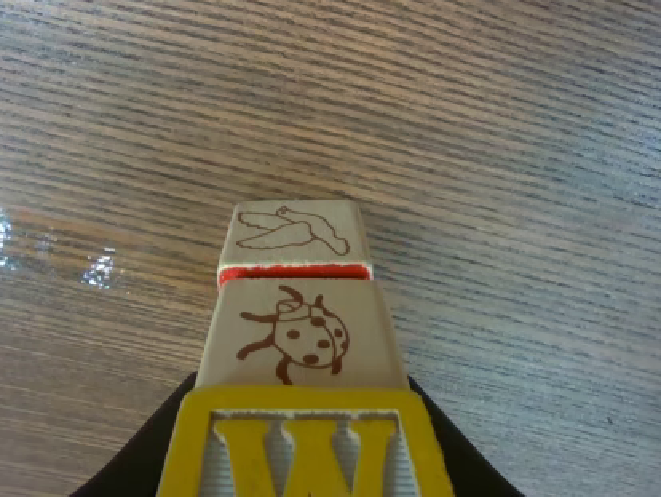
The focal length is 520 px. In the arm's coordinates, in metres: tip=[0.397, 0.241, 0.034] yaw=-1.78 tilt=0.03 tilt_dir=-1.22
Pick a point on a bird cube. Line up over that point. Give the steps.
Bird cube: pixel (291, 232)
Spot straight below the gripper: (298, 275)
Error right in the image ≈ -0.002 m
Error up in the image ≈ 0.022 m
Image right, in the arm's axes = (cos(yaw), sin(yaw)) = (cos(-1.78), sin(-1.78)) = (-0.208, -0.978)
Image up, in the arm's axes = (-sin(yaw), cos(yaw)) = (0.978, -0.208)
Move = error right × image right + error up × image up = -0.002 × (-0.208, -0.978) + 0.022 × (0.978, -0.208) = (0.022, -0.003) m
New position = tip + move = (0.397, 0.241) + (0.022, -0.003) = (0.419, 0.238) m
Distance to move = √(0.022² + (-0.003)²) = 0.022 m
Lined up before the move (within 0.02 m)? 0.022 ≥ 0.02, so no
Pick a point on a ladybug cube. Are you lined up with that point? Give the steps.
Ladybug cube: pixel (304, 334)
Spot straight below the gripper: (298, 275)
Error right in the image ≈ 0.001 m
Error up in the image ≈ 0.022 m (measured in the arm's xy plane; from this camera angle, the point appears below the landing spot)
Image right, in the arm's axes = (cos(yaw), sin(yaw)) = (cos(-1.78), sin(-1.78)) = (-0.208, -0.978)
Image up, in the arm's axes = (-sin(yaw), cos(yaw)) = (0.978, -0.208)
Move = error right × image right + error up × image up = 0.001 × (-0.208, -0.978) + 0.022 × (0.978, -0.208) = (0.021, -0.006) m
New position = tip + move = (0.397, 0.241) + (0.021, -0.006) = (0.418, 0.235) m
Distance to move = √(0.021² + (-0.006)²) = 0.022 m
Lined up (within 0.02 m)? 0.022 ≥ 0.02, so no
